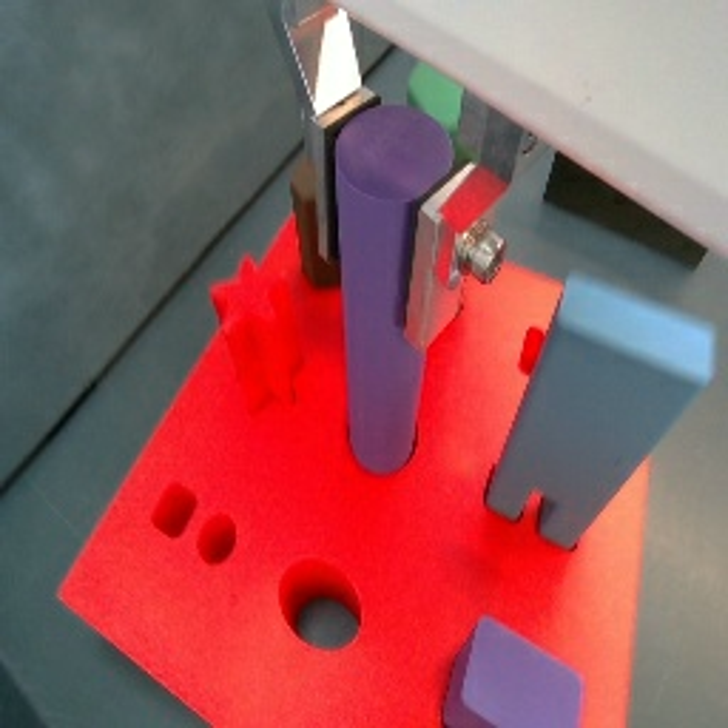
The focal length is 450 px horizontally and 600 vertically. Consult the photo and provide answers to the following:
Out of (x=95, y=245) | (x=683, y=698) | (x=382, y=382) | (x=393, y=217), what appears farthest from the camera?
(x=95, y=245)

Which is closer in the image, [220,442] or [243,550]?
[243,550]

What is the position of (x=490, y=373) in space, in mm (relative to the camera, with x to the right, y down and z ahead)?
(73, 3, 240)

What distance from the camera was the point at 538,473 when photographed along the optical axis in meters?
0.17

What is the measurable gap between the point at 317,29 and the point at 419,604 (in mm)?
166

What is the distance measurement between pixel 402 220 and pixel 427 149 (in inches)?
0.74

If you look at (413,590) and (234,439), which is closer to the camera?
(413,590)

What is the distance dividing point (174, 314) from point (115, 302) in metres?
0.04

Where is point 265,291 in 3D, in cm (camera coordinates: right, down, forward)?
(-4.1, -2.6, 20.2)

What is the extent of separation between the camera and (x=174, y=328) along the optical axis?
0.33 metres

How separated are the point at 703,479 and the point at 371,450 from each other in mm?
208

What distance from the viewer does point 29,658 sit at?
0.761 feet

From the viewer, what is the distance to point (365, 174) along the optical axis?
0.397 feet

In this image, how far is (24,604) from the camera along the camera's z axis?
244mm

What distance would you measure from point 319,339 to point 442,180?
14.4 centimetres

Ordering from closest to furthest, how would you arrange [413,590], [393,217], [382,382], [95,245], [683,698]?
1. [393,217]
2. [382,382]
3. [413,590]
4. [683,698]
5. [95,245]

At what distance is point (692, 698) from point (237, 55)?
0.44 meters

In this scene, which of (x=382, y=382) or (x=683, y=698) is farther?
(x=683, y=698)

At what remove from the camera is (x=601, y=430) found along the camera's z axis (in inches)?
5.65

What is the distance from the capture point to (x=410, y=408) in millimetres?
190

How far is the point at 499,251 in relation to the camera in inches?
4.38

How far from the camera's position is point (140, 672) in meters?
0.23

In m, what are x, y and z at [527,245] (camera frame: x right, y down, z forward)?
(0.136, -0.072, 0.352)
